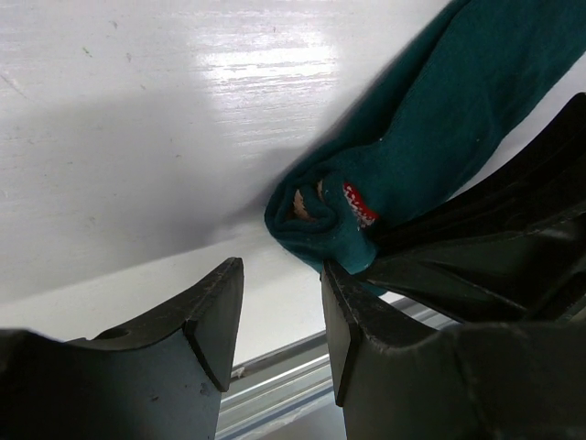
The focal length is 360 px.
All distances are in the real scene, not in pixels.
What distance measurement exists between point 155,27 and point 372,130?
96 millimetres

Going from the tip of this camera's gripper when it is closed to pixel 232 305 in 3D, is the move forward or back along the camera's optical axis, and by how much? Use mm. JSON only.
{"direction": "back", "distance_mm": 23}

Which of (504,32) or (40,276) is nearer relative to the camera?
(40,276)

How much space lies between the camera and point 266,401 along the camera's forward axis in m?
0.284

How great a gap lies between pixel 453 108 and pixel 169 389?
0.154 metres

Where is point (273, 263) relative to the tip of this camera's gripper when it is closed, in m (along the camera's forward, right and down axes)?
(0.036, -0.006, 0.003)

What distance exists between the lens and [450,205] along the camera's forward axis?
0.165m

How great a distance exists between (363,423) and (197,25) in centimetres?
11.4

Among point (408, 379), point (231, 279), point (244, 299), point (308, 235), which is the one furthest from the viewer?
point (244, 299)

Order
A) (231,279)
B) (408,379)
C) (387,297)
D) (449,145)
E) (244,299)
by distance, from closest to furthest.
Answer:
(408,379)
(231,279)
(449,145)
(244,299)
(387,297)

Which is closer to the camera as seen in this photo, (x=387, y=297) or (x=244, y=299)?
(x=244, y=299)

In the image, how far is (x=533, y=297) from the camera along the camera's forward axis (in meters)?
0.156

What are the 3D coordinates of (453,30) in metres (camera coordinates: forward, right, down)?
(0.140, 0.063, -0.077)

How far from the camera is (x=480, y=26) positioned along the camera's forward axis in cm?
14.5

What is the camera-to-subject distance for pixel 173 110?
0.116 m

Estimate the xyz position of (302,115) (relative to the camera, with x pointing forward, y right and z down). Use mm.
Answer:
(140, 3, -43)

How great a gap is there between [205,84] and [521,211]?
128mm

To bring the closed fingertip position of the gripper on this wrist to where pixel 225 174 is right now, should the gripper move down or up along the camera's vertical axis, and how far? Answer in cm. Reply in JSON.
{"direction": "up", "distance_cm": 3.6}

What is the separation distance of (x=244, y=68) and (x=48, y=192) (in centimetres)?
7.5

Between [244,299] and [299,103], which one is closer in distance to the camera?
[299,103]

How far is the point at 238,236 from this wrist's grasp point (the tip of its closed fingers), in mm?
27

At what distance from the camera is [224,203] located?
14.9 centimetres

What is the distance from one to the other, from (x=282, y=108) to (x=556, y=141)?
0.363 ft

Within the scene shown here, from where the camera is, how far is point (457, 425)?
0.115 feet

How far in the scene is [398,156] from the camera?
15.8 cm

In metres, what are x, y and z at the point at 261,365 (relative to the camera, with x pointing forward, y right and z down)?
(0.258, -0.025, 0.101)

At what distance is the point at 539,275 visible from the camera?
0.152 m
